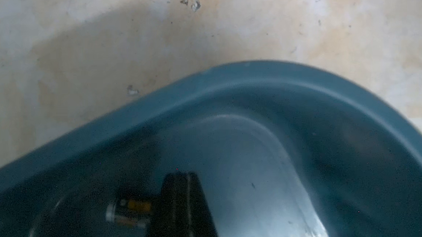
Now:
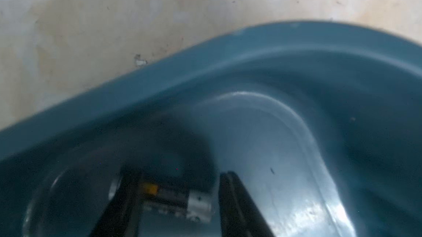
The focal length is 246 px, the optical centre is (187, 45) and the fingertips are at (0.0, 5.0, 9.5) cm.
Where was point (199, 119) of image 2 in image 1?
[185, 141]
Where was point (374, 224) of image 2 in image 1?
[342, 228]
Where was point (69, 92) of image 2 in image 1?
[67, 122]
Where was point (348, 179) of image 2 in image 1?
[318, 189]
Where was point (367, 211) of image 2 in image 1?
[336, 217]
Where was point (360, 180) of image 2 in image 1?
[327, 189]
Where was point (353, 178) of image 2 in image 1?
[322, 187]
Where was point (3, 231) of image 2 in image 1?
out of view
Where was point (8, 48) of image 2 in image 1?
[11, 84]
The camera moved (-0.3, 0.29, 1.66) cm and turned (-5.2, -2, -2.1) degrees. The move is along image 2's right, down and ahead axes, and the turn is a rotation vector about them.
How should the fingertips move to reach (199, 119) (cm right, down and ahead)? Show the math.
Match in image 1: (185, 141)
Lens distortion: small
Corrected for the turn = (185, 141) rotated by (5.2, 2, 2.1) degrees = (191, 116)
Parallax in x = 191 - 199 = -8 px, too small to triangulate
Depth ≈ 10.7 cm
Right of the camera ≈ 0.5 cm
Down from the camera ≈ 3.0 cm
Offset = (right, down, depth) - fingertips = (0.5, 3.0, 10.7) - (0.0, 5.0, 9.5) = (0.5, -2.0, 1.2) cm
Between the fingers? no
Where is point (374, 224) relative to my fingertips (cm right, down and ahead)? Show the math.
Match in image 1: (342, 228)
Lens distortion: small
Corrected for the turn = (342, 228) rotated by (5.2, 2, 2.1) degrees = (338, 204)
Parallax in x = 338 - 374 = -36 px
Pixels from centre = 338 - 187 = 151 px
Depth = (focal length × move right - pixels from centre × move ahead) / parallax = (246 × (-0.3) - 151 × 1.66) / (-36) = (-73.8 - 250.66) / (-36) = -324.46 / (-36) = 9.0 cm
Right of the camera ≈ 6.9 cm
Down from the camera ≈ 6.2 cm
Offset = (right, down, depth) - fingertips = (6.9, 6.2, 9.0) - (0.0, 5.0, 9.5) = (6.9, 1.2, -0.5) cm
Between the fingers? no
